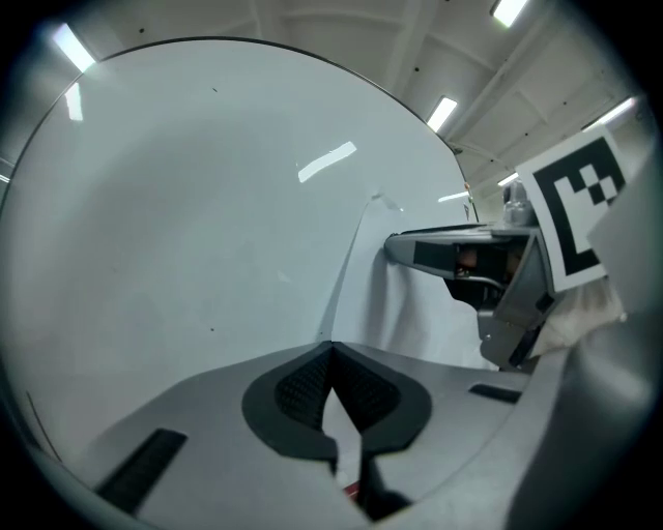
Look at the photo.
Q1. Which sits closer to the camera, the spot at pixel <281, 274> or the paper at pixel <414, 312>, in this frame?
A1. spot at pixel <281, 274>

Q2. What depth would a depth sensor at the camera report for the spot at pixel <381, 133> (cm)?
A2. 21.5

Q3. The spot at pixel <381, 133> from the paper at pixel <414, 312>, distance (cm)?
A3. 29.2

Q4. Farther one, the spot at pixel <286, 346> or the spot at pixel <324, 179>?
A4. spot at pixel <324, 179>

Q5. depth of the spot at pixel <332, 136>
Report lengths in cm.
A5. 15.9

Q6. Could you work out the distance between the spot at pixel <286, 346> and the spot at pixel <281, 274> (cm)?
A6. 5.6

